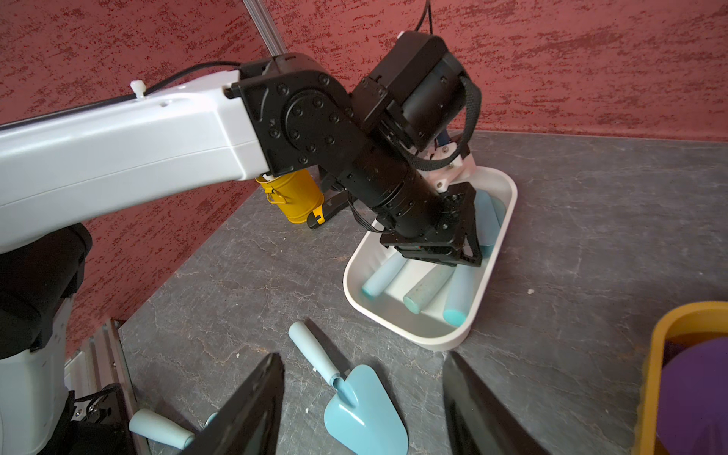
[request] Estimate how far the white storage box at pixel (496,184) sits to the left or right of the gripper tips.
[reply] 18.9 cm right
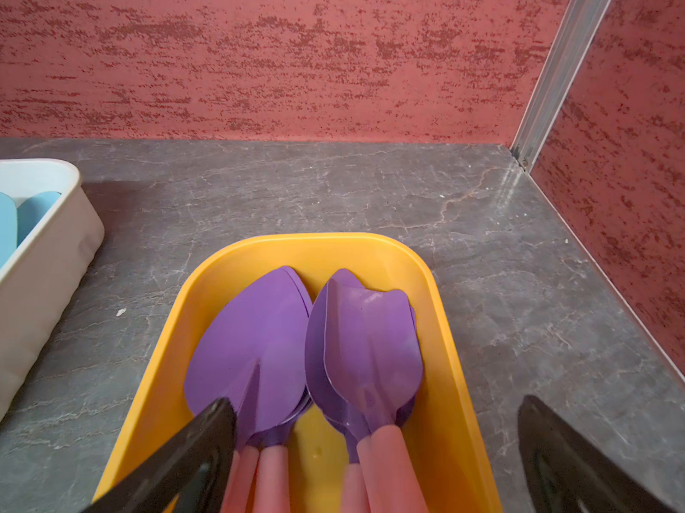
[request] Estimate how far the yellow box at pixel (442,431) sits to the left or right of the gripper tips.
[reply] 3.8 cm right
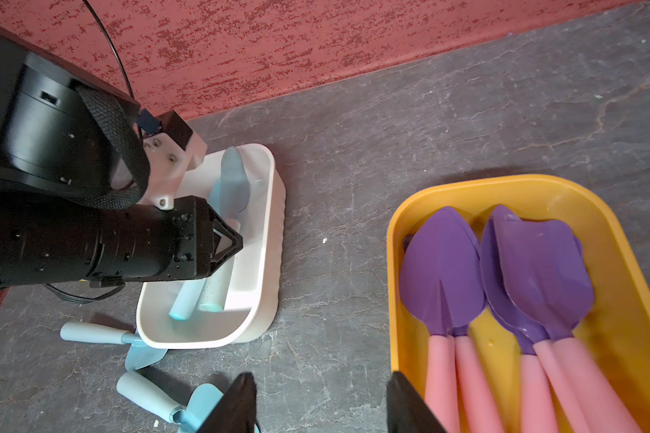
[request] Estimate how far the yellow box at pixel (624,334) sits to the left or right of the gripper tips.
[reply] 21.5 cm right
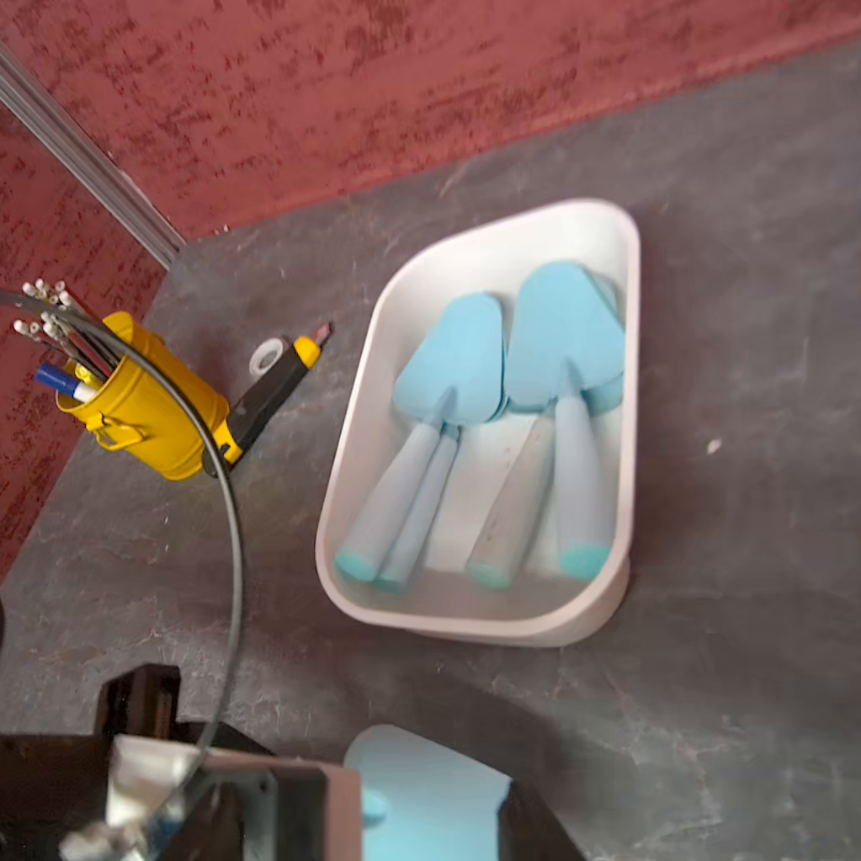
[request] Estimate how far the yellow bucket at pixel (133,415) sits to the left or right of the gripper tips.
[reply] 19.0 cm left
